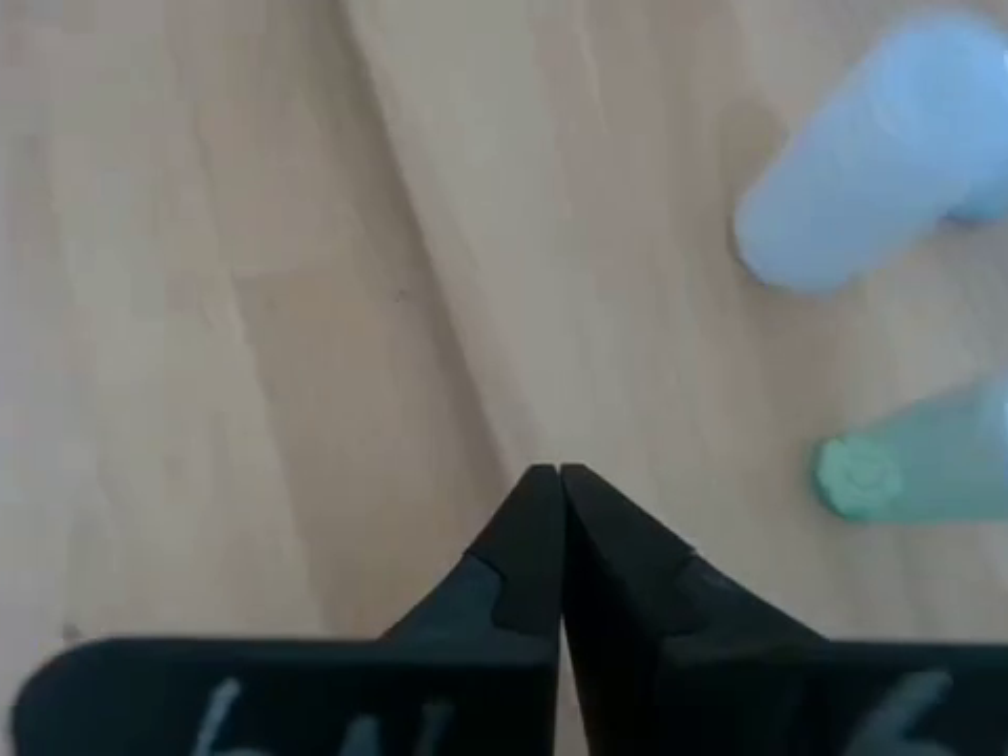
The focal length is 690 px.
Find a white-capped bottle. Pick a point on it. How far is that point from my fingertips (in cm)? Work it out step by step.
Where the fingertips would meet: at (563, 493), depth ≈ 10.9 cm
White-capped bottle: at (927, 118), depth ≈ 11.9 cm
Ahead = object depth − fingertip depth = 11.9 − 10.9 = 1.0 cm
Right of the fingertips ≈ 6.5 cm
Down from the fingertips ≈ -6.4 cm
Distance = √(ahead² + right² + down²) = √(1.0² + 6.5² + (-6.4)²) = 9.2 cm
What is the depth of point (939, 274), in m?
0.177
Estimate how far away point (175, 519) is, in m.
0.195
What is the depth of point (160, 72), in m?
0.229
